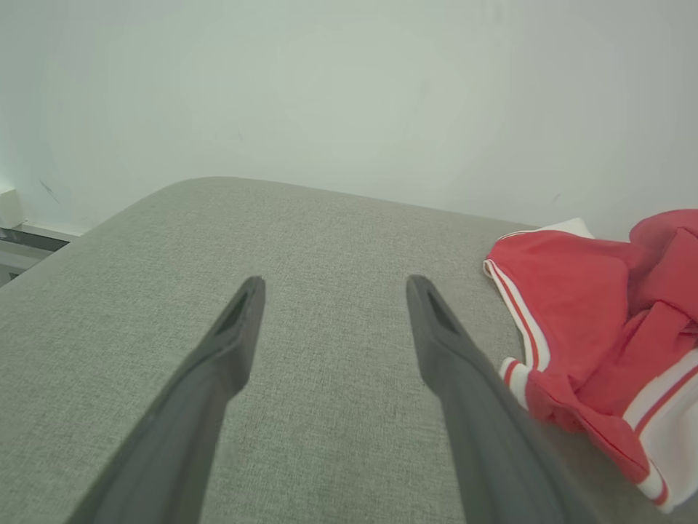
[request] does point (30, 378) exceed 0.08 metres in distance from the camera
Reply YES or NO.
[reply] YES
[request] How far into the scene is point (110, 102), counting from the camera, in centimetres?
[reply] ~61.2 centimetres
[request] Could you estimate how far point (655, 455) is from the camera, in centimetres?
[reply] ~18.8 centimetres
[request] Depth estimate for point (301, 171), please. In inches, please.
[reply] ~24.8 inches
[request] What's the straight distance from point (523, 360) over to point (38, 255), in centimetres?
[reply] ~99.0 centimetres
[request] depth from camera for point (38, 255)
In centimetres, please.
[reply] ~76.2 centimetres
